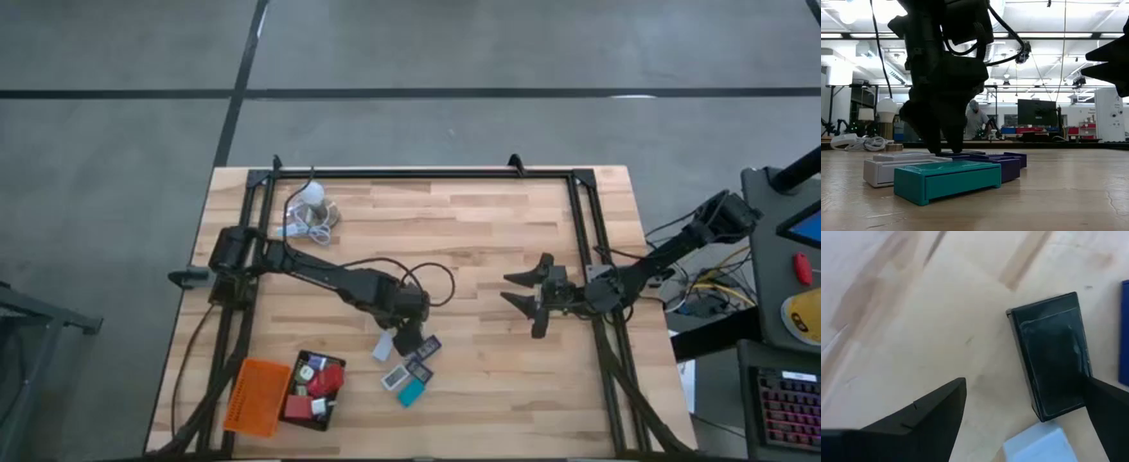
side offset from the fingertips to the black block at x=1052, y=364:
right: 1 cm
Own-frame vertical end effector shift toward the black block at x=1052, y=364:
up
